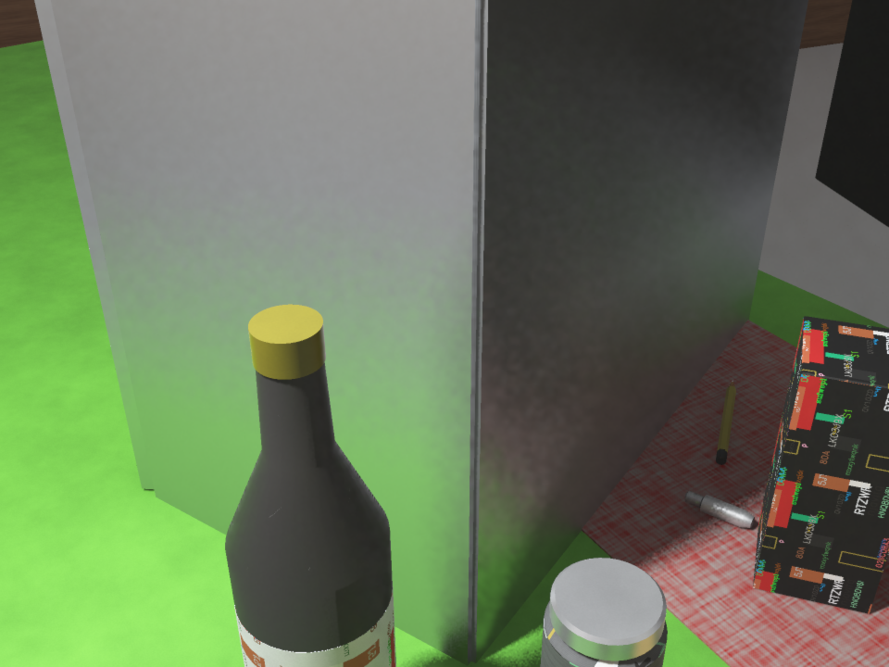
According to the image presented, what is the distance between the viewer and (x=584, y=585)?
0.502 metres

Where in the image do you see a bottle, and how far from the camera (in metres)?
(306, 519), 0.424 metres

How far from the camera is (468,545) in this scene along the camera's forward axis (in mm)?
570

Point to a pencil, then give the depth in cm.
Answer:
[726, 424], 81.8 cm

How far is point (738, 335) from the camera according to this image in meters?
0.947

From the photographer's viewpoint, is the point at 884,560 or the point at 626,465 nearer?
the point at 884,560

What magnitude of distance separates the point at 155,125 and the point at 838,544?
491mm

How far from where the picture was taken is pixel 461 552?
0.577 metres

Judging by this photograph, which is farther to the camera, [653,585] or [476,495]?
[476,495]

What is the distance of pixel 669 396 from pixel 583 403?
0.191 meters

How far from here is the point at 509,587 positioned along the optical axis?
0.637 meters

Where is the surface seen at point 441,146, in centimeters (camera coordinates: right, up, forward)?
(-0.1, 8.5, 45.1)

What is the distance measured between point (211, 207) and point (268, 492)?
8.05 inches

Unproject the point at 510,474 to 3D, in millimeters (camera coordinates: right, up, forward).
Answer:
(39, -83, 582)

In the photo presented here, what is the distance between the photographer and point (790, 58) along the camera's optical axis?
0.819 m

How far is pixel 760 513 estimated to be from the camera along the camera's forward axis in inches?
28.51

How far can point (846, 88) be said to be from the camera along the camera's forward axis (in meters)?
0.885

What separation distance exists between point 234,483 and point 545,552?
0.218m

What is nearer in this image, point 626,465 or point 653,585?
point 653,585
